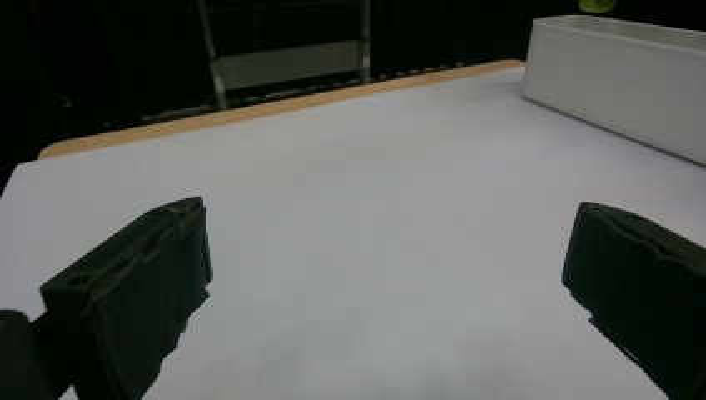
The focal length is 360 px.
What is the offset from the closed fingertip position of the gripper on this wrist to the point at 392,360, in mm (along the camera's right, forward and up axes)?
(10, 70, -74)

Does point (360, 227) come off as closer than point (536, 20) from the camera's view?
Yes

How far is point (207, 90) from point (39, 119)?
1.006 m

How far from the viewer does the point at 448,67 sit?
8.747 feet

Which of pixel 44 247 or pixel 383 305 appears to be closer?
pixel 383 305

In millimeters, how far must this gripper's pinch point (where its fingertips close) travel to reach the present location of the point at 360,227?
157

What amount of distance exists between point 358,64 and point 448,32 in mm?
1008

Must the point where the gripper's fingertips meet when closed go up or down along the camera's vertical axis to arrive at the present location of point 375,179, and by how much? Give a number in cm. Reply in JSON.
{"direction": "up", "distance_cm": 2.7}

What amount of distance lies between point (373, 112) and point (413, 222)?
0.221 metres

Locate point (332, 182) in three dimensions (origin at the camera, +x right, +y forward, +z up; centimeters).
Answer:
(-1.9, 32.2, 1.6)

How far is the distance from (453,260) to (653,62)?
0.972 ft

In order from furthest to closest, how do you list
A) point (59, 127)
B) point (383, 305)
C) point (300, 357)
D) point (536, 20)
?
1. point (59, 127)
2. point (536, 20)
3. point (383, 305)
4. point (300, 357)

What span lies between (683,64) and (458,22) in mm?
2437

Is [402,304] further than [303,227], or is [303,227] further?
[303,227]

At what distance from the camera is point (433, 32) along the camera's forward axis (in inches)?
97.57

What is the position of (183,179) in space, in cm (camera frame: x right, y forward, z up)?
(-15.4, 32.9, 2.0)

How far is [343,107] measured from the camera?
470 mm

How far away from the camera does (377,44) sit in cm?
237.2

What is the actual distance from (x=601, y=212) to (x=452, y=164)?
27.2cm

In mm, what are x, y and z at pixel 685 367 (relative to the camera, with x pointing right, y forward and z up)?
(58, 63, -29)

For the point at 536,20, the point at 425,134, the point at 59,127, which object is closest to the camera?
the point at 425,134

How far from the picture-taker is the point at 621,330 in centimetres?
7.5

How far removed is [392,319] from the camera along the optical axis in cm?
20.4

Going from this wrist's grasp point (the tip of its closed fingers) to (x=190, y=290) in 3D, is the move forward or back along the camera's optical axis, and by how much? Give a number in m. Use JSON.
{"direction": "back", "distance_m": 0.032}

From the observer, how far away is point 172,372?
0.179 meters

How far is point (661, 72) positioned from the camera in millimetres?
338

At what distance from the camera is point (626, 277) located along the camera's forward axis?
0.072m
